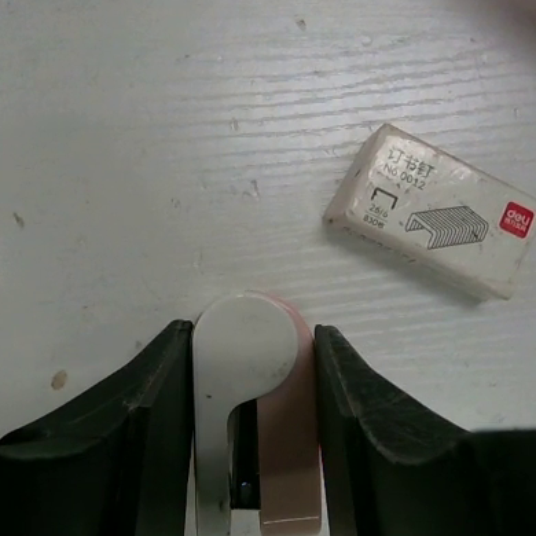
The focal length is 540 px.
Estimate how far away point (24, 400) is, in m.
0.152
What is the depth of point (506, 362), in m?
0.166
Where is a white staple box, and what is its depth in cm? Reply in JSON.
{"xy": [436, 210], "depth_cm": 14.9}
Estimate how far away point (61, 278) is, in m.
0.153
